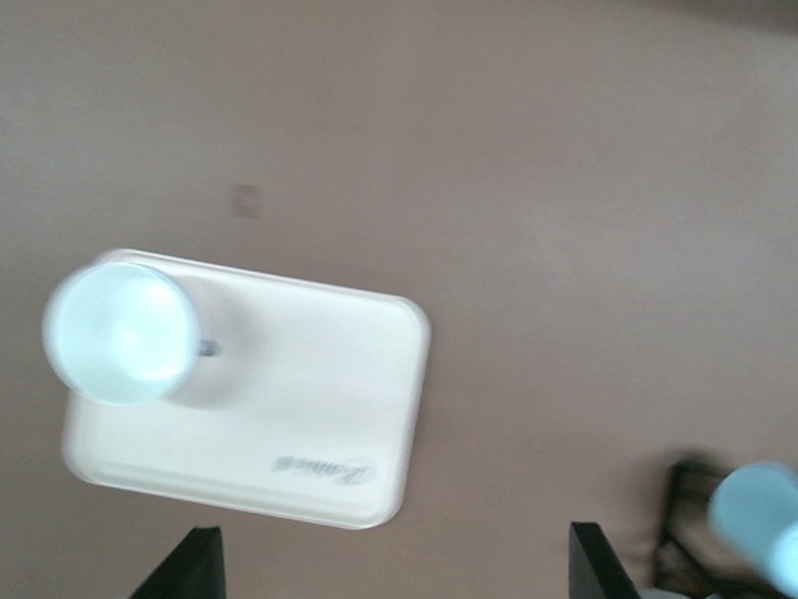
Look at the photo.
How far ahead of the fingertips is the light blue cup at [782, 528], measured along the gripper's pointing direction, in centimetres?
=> 23.9 centimetres
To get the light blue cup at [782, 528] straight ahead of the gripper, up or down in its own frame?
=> down
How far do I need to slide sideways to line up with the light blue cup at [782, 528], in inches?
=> 10.1 inches to the right
